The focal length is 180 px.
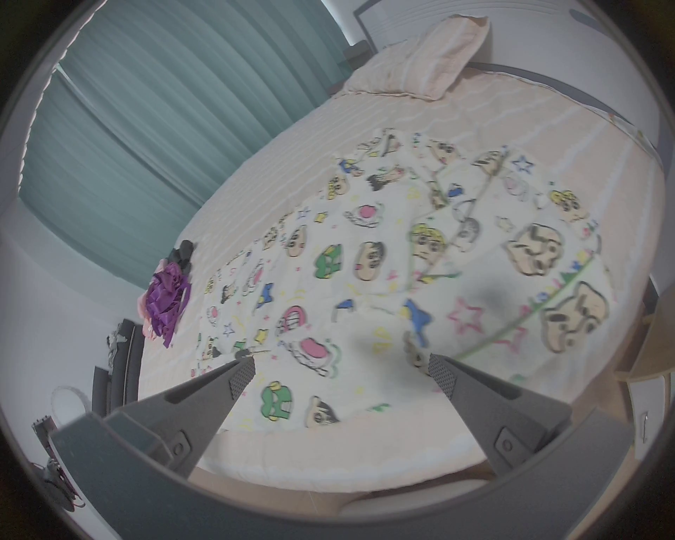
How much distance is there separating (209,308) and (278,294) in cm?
22.4

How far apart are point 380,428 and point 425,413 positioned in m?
0.040

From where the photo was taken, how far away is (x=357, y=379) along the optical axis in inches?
5.49

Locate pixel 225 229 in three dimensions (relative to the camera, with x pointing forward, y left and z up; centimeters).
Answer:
(52.2, 35.9, 13.3)

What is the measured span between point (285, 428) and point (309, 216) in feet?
0.973

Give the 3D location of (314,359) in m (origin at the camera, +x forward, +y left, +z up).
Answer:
(0.168, 0.023, -0.089)

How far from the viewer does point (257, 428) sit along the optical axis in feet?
0.528

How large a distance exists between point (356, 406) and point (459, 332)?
0.100m

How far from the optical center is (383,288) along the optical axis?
0.172 meters

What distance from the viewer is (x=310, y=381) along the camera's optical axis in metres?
0.160

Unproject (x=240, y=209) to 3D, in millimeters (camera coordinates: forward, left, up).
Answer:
(541, 321, 203)

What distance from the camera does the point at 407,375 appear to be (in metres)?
0.121

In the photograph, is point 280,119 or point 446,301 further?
point 280,119

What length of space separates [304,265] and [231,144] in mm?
1488

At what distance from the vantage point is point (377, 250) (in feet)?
0.652

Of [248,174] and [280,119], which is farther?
[280,119]

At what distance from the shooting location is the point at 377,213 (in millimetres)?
224

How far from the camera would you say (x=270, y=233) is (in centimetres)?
33.4

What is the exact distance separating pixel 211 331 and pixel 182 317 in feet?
0.783

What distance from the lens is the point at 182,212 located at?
1.291 meters

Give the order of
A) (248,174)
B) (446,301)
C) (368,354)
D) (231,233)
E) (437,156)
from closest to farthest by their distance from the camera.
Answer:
(446,301) < (368,354) < (437,156) < (231,233) < (248,174)

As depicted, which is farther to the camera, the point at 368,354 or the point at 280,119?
the point at 280,119

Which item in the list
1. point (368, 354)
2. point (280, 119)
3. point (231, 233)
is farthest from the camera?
point (280, 119)
